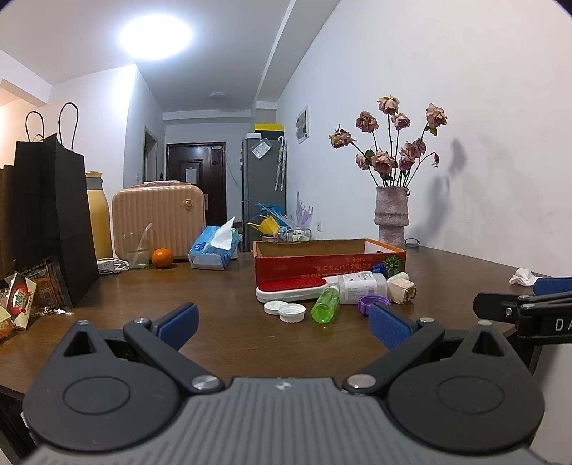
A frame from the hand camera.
what depth is the white bottle at <361, 286> at
A: 80.0 cm
B: 43.3 cm
C: 12.6 cm
D: 23.4 cm
B: 43.3 cm
What's the range from the camera to the red cardboard box at <322, 263>?
A: 76.8 cm
B: 52.7 cm
B: 52.7 cm
So how far away from us is the green bottle at <325, 305> in this picture?
A: 37.8 cm
B: 70.4 cm
A: 37.8 cm
Depth reading at the pink case at <157, 218>?
A: 75.3 cm
B: 124.1 cm
A: 75.3 cm
The tissue pack at <215, 249> closer than the beige plug adapter at <402, 288>?
A: Yes
B: No
B: No
How much distance separates the camera from the red-and-white lint brush at <293, 289>?
A: 46.1 cm
B: 24.5 cm
C: 86.7 cm
A: 46.1 cm
